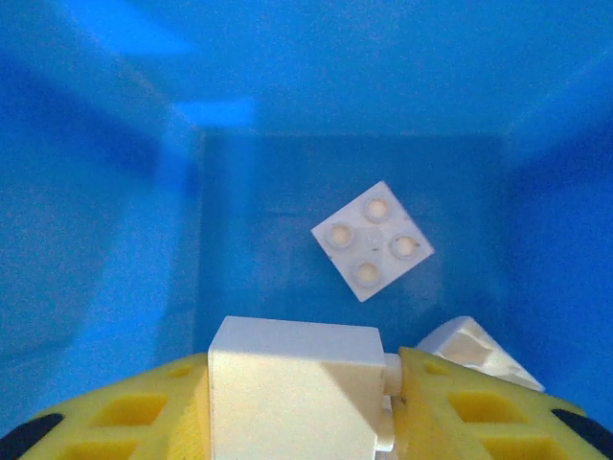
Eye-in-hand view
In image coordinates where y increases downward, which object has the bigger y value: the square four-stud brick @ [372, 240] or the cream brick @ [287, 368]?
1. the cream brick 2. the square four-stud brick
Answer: 1
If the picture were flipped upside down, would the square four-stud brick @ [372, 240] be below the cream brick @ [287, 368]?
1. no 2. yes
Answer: 2
